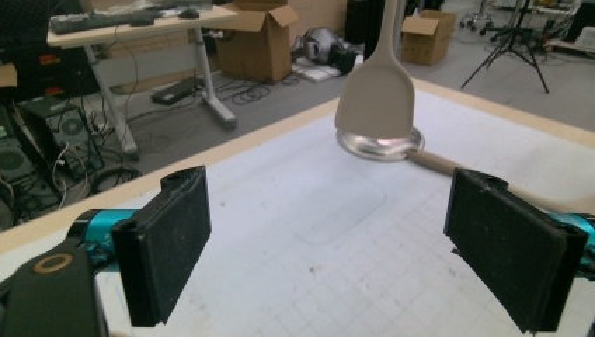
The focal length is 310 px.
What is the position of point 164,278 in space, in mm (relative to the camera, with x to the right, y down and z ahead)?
(-31, 25, 70)

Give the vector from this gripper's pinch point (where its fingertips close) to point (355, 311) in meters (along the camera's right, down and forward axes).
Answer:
(0.045, 0.127, 0.172)

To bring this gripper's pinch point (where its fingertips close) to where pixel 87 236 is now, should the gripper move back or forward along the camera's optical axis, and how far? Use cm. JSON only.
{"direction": "back", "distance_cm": 4.3}

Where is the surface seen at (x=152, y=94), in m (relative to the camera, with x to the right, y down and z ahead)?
(-1.051, -0.529, 2.190)

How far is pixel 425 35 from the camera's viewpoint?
8.208ft

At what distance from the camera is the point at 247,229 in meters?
0.371

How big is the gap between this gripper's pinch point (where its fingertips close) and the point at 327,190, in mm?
313

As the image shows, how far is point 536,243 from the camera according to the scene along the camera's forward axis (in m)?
0.062

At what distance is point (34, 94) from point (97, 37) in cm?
133.1

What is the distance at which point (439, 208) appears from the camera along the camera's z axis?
1.275ft

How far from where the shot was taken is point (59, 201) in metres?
1.358

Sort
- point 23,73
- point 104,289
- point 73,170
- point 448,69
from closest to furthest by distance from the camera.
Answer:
point 104,289, point 73,170, point 23,73, point 448,69

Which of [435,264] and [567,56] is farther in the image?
[567,56]

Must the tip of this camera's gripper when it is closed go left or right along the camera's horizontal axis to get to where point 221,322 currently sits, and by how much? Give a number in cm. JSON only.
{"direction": "left", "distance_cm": 8.1}

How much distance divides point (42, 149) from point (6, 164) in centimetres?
20.8

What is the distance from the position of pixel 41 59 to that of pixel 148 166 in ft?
4.117

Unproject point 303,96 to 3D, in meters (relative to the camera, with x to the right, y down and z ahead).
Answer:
(0.043, -0.515, 2.186)

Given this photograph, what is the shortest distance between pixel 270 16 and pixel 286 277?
2.095 metres

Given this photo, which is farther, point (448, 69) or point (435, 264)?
point (448, 69)

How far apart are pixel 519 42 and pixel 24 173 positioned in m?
3.847

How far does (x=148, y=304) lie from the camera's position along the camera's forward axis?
6.6cm

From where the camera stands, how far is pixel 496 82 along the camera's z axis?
2.326 meters

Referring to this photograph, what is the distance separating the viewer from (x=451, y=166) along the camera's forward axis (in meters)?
0.434

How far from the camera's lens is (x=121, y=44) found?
65.92 inches

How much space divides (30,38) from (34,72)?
8.71 inches

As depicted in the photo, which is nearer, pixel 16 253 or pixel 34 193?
pixel 16 253

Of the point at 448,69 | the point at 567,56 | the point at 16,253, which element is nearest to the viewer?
the point at 16,253
